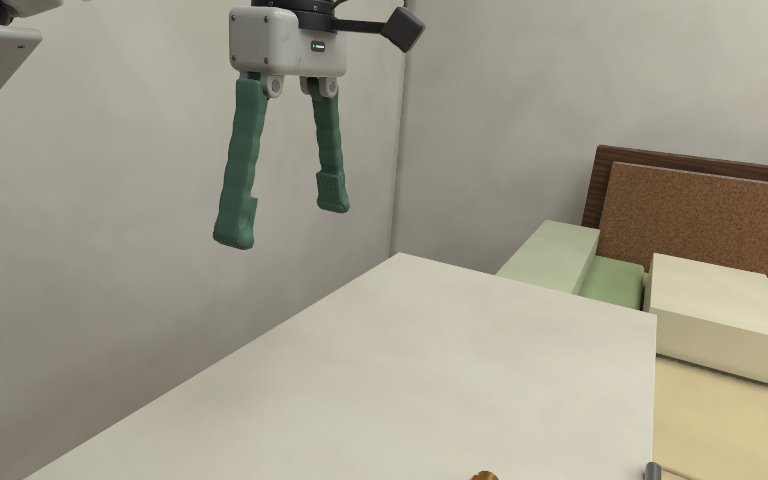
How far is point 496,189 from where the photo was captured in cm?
259.1

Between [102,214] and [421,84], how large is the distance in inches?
69.41

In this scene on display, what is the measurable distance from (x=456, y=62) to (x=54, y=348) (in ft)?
6.764

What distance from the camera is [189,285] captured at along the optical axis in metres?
1.645

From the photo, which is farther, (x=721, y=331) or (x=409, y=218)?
(x=409, y=218)

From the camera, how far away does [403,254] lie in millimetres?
1196

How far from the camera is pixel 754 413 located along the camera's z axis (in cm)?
119.5

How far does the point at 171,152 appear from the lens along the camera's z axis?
1476 millimetres

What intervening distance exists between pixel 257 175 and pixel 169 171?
38.2 cm

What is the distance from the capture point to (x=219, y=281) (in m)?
1.765

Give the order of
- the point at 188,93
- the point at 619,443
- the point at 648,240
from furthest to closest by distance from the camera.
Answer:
1. the point at 648,240
2. the point at 188,93
3. the point at 619,443

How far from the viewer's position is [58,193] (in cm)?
121.4

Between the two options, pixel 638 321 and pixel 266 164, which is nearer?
pixel 638 321

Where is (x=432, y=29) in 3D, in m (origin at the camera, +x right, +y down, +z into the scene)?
(0.240, -1.042, 2.543)

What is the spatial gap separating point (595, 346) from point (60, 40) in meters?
1.273

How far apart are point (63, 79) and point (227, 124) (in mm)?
528

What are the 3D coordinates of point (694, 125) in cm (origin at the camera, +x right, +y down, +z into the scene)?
(129.0, -47.6, 213.3)

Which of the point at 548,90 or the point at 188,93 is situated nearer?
the point at 188,93

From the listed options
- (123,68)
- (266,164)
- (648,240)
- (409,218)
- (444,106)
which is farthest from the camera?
(409,218)

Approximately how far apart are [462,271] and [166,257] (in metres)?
0.924

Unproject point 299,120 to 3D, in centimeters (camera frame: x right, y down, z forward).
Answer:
(-32.4, -45.9, 197.2)

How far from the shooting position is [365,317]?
879 mm

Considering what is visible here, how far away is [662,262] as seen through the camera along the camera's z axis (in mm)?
1757
